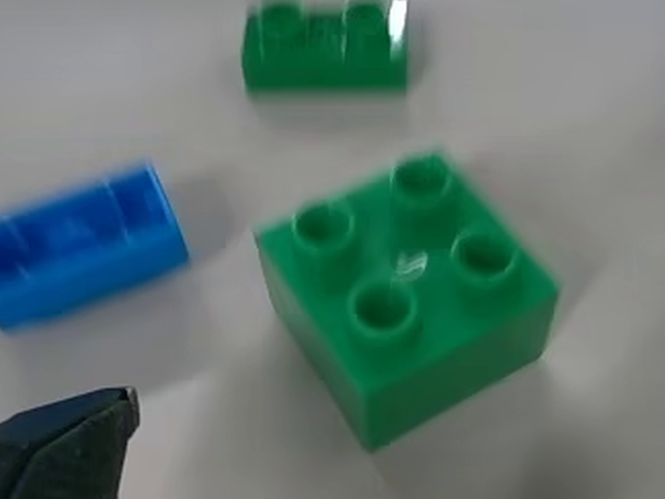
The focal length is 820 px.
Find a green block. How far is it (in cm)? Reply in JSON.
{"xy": [405, 290], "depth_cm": 11.3}
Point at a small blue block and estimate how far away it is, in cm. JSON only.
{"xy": [54, 255], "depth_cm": 14.0}
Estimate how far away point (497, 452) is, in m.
0.12
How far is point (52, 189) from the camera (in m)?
0.16
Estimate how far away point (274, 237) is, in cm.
12.3
